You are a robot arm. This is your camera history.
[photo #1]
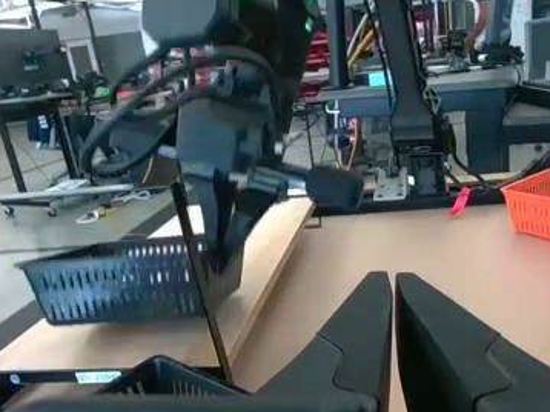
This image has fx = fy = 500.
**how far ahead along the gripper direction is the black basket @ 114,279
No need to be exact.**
About 9 inches

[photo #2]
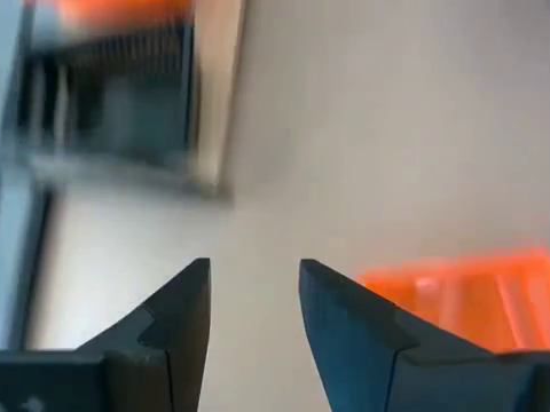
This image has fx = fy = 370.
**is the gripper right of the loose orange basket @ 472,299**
No

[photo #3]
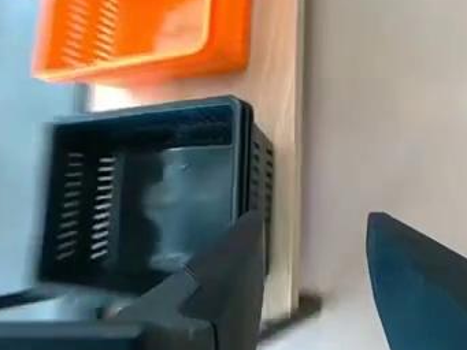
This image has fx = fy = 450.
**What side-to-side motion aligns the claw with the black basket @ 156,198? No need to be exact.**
Left 4 inches

